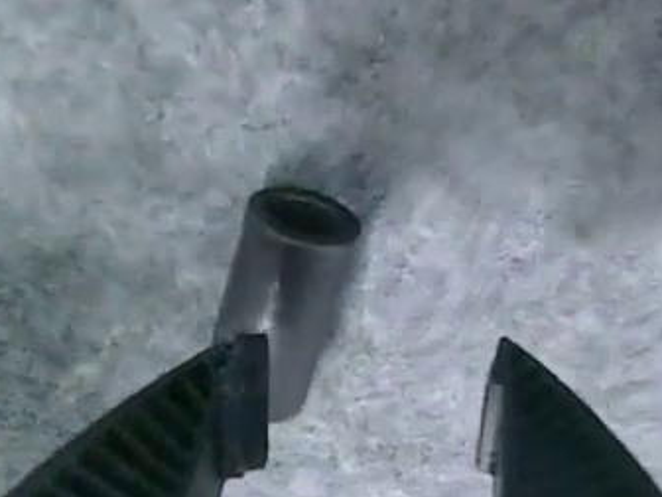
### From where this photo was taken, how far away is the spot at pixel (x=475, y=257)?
approx. 147 mm

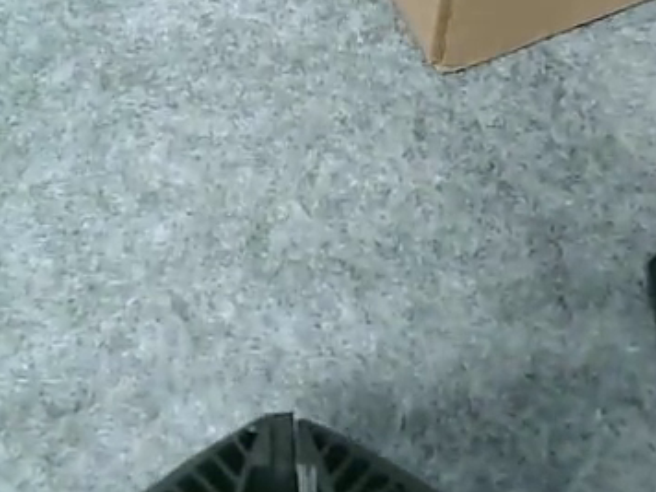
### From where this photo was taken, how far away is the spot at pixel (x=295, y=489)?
approx. 113 mm

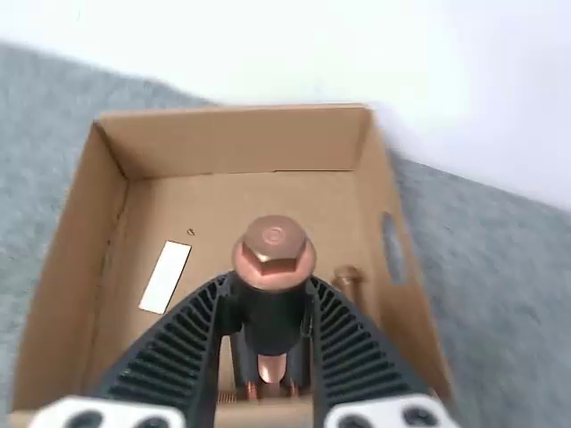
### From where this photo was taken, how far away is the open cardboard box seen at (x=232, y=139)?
approx. 291 mm

